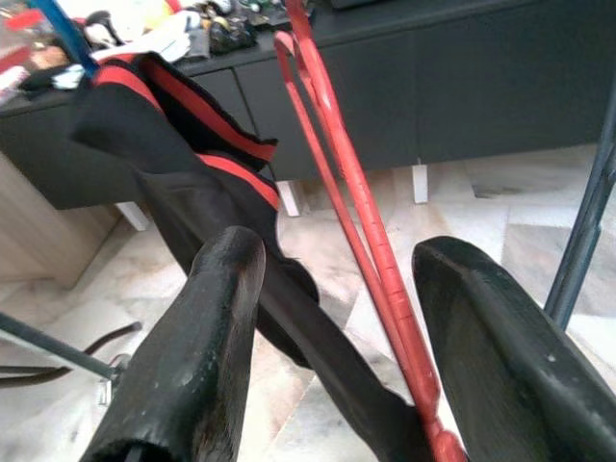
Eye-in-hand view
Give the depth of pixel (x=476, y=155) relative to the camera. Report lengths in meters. 0.909 m
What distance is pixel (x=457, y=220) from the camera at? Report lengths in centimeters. 106.5 cm
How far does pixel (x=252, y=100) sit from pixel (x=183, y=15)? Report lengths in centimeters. 36.3 cm
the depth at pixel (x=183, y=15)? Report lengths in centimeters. 101.9 cm
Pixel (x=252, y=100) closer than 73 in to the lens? Yep
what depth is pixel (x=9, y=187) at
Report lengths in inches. 43.8 in
